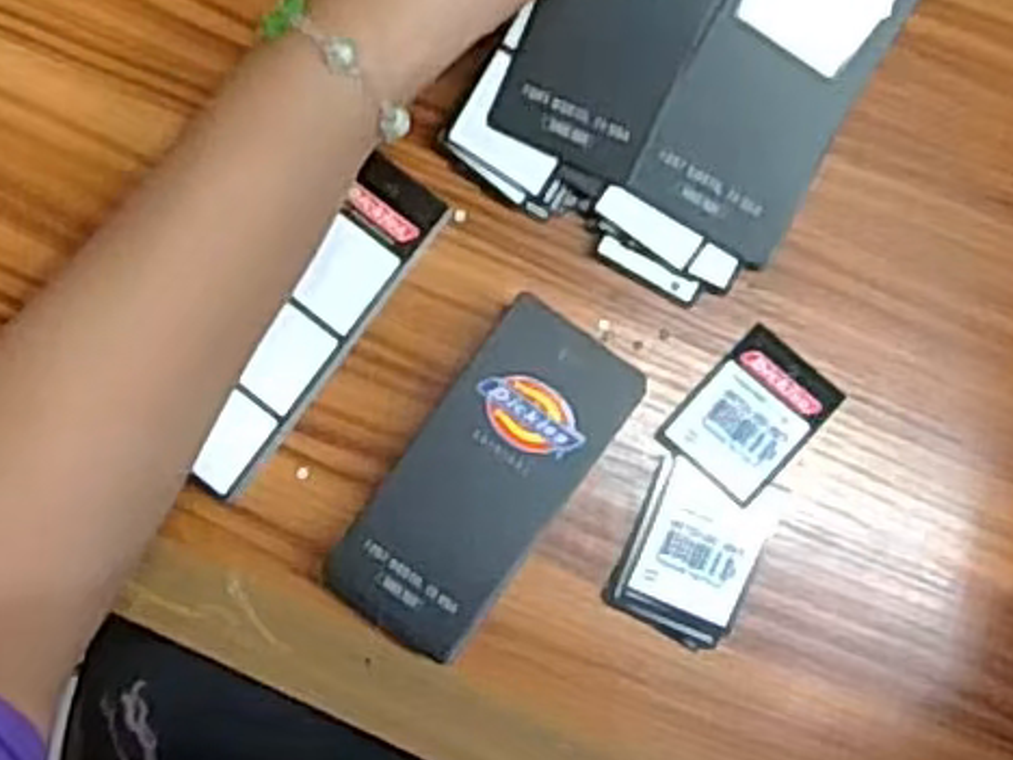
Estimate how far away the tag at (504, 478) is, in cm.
42.1
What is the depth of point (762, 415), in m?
0.42
